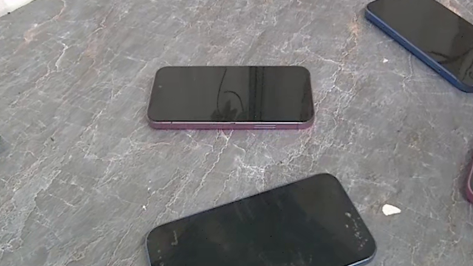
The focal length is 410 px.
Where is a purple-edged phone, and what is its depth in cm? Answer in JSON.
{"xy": [202, 98], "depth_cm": 36.5}
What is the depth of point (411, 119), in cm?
34.7
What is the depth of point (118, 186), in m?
0.323
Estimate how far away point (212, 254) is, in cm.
27.2
